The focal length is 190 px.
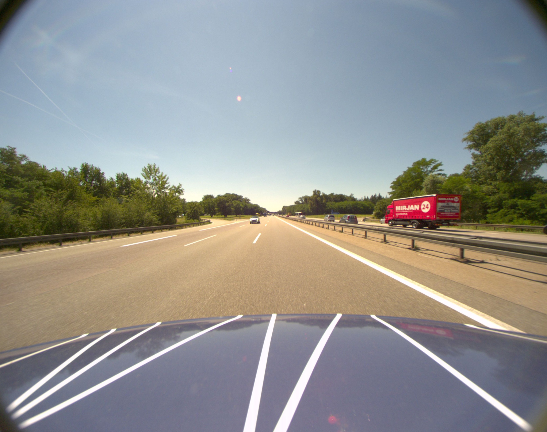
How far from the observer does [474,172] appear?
61165 millimetres

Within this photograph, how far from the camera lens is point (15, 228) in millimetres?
11258

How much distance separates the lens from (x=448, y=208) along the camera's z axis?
712 inches

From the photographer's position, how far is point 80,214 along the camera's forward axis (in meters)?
15.8

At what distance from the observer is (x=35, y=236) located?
1277 cm

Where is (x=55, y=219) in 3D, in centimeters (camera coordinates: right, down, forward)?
(-1648, 11, 1445)

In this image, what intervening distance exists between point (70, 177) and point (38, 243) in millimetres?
26912

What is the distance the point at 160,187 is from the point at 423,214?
34.8m

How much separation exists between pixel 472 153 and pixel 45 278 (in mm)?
97625

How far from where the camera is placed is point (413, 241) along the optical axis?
7227 mm

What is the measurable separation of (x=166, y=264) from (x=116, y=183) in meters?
58.9

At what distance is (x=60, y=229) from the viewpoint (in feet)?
45.7

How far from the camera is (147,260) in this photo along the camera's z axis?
7752 mm

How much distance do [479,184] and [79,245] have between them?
92.8 m

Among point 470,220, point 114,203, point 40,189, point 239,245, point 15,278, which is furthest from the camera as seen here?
point 40,189

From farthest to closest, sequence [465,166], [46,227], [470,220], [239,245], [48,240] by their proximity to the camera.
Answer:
[465,166], [470,220], [46,227], [48,240], [239,245]

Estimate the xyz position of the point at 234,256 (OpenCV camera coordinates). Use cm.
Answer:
(-164, 159, 791)

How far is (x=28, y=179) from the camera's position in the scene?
2448 cm

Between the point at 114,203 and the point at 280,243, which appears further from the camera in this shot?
the point at 114,203

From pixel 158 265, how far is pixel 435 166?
217 feet

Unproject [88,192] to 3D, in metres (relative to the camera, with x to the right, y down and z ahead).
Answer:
(-37.43, -5.07, 38.60)

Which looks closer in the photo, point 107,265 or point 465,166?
point 107,265

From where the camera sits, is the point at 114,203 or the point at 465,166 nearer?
the point at 114,203
